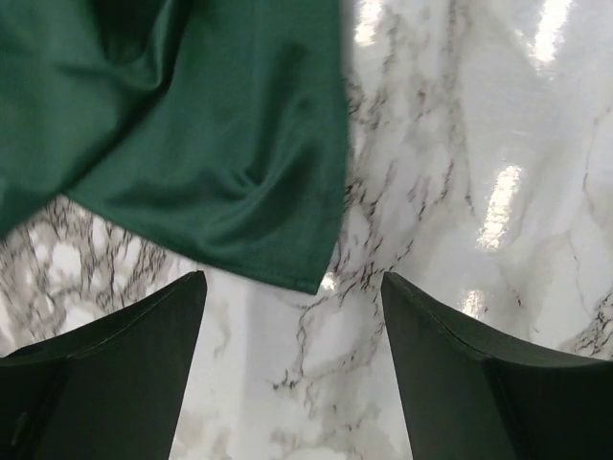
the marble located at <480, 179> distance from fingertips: 3.7in
